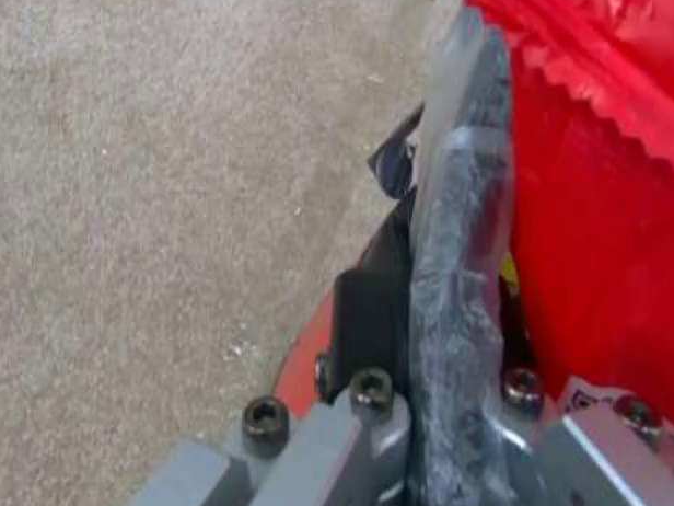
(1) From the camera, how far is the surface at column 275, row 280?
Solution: Around 0.474 m.
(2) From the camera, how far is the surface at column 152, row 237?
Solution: Around 0.460 m.
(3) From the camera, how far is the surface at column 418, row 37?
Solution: Around 0.679 m.
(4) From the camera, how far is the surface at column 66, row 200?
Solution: Around 0.453 m.
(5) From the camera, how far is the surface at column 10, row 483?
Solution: Around 0.357 m.
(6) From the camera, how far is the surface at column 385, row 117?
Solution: Around 0.598 m.
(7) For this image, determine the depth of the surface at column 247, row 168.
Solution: Around 0.518 m.
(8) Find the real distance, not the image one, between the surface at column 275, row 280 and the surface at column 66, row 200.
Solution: Around 0.179 m.
